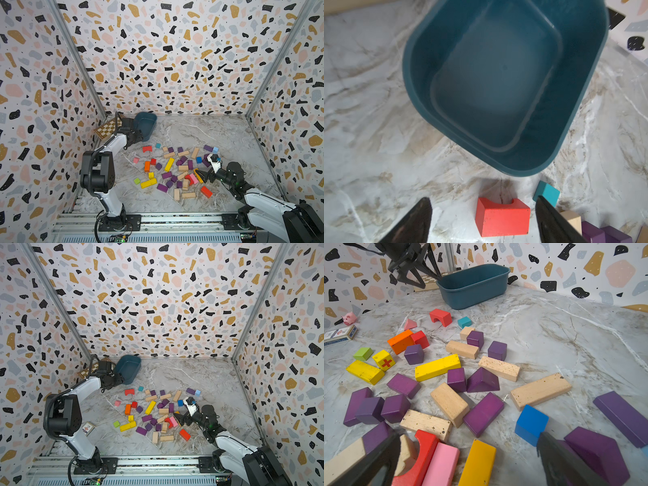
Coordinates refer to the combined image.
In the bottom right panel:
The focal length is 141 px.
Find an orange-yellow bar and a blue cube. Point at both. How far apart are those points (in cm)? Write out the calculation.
Orange-yellow bar: at (478, 463), depth ≈ 16.3 cm
Blue cube: at (531, 423), depth ≈ 17.1 cm
Gap in the image plane ≈ 7.6 cm
Depth gap = 17.1 - 16.3 = 0.8 cm
Total distance = √(gap in the image plane² + depth gap²) = √(7.6² + 0.8²) = 7.6 cm
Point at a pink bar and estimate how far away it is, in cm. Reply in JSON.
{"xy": [443, 463], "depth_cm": 16.6}
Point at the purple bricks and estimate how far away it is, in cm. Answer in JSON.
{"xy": [404, 384], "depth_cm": 26.1}
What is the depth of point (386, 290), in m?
0.646
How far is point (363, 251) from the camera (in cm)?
54.2
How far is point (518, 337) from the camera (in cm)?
33.2
